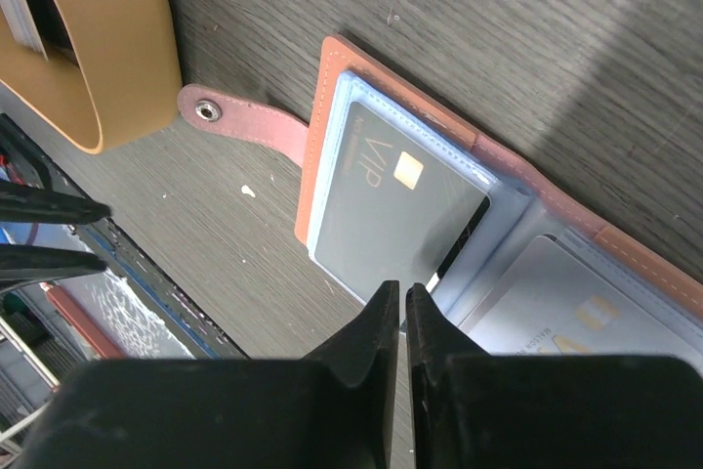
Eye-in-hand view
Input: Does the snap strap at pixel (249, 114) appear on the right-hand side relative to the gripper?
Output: No.
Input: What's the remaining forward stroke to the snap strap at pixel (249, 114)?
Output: Approx. 6.4cm.
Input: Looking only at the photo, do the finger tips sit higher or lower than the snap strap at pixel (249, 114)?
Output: Lower.
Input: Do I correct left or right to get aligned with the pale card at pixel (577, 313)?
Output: Right.
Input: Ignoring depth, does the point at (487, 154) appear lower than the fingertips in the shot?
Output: No.
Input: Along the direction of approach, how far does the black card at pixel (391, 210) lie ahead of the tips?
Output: Approx. 2.0cm.
